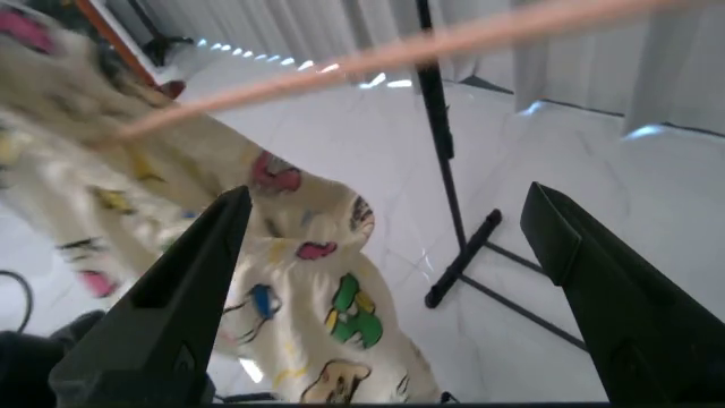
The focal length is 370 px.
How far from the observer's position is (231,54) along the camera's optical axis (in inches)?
113.34

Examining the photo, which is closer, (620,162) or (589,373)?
(589,373)

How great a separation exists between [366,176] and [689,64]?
1.127m

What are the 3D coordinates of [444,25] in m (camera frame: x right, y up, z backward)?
(0.368, 0.775, -1.565)

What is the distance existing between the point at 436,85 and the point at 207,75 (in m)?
2.602

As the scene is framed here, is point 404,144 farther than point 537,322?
Yes

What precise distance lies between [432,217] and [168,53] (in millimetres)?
3252

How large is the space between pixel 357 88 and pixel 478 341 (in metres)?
1.468

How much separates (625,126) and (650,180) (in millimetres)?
232

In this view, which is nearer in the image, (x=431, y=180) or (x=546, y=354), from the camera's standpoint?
(x=546, y=354)

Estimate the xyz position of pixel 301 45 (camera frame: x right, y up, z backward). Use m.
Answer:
(-0.353, 0.986, -2.253)

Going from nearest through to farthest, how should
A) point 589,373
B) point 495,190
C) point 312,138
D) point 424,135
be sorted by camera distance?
point 589,373 → point 495,190 → point 424,135 → point 312,138

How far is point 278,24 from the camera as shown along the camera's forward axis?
2.231 meters

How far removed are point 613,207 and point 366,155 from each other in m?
0.962

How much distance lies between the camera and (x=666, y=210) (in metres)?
1.080

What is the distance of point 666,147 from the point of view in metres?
1.201

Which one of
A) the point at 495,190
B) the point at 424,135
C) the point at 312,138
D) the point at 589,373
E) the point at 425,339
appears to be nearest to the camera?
the point at 589,373

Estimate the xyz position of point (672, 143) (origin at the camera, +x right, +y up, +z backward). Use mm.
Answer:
(1049, 209, -1206)

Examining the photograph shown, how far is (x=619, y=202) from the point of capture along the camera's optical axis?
1.146m

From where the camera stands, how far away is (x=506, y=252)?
45.69 inches

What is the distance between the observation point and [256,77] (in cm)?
249.4

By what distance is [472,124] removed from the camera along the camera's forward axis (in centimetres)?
157.4

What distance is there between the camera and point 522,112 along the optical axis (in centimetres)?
151.9
